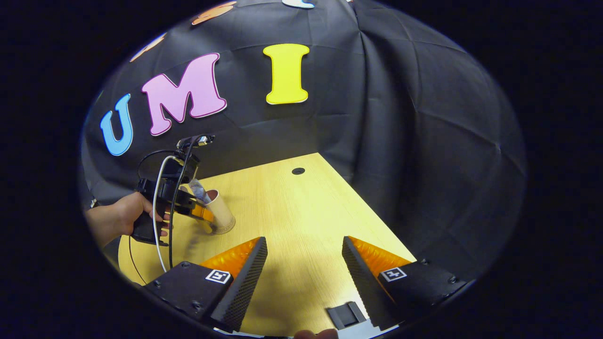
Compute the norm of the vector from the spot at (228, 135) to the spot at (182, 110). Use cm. 23.7 cm
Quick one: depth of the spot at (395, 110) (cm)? 44.8 cm
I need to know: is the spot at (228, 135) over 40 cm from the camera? Yes
